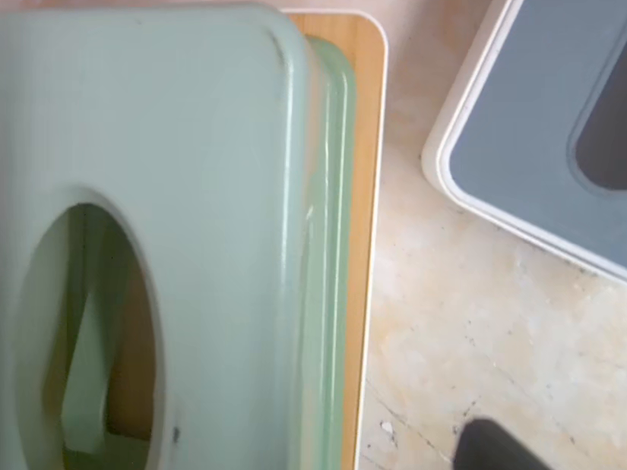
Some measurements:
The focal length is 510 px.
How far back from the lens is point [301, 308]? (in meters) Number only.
0.115
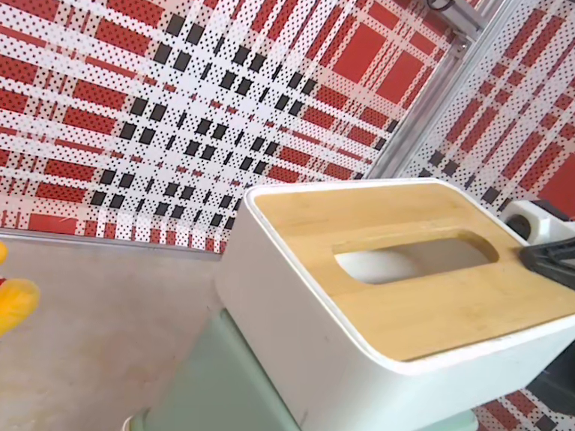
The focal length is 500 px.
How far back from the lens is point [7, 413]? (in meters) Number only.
0.362
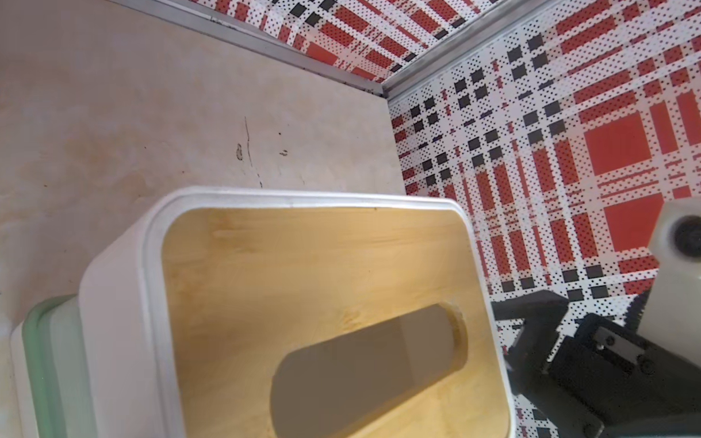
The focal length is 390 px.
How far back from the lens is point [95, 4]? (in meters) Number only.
0.418
